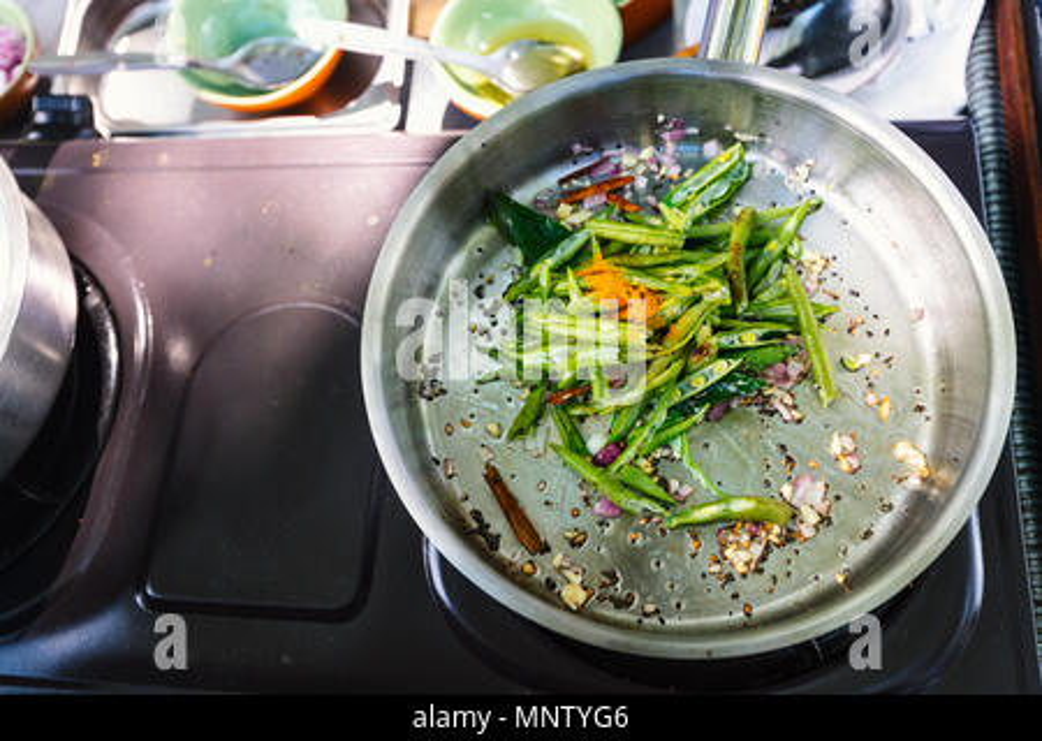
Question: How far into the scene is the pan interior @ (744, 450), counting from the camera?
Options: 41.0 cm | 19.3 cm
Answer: 41.0 cm

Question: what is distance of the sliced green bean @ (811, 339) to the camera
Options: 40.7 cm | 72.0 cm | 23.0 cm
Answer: 40.7 cm

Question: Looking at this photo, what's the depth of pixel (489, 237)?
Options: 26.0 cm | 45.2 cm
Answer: 45.2 cm

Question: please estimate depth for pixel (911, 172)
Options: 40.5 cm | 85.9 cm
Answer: 40.5 cm

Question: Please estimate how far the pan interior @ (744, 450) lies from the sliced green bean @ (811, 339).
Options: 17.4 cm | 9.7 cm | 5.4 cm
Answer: 5.4 cm

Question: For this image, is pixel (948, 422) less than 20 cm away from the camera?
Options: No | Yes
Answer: No

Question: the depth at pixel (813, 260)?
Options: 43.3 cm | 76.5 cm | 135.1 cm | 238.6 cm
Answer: 43.3 cm

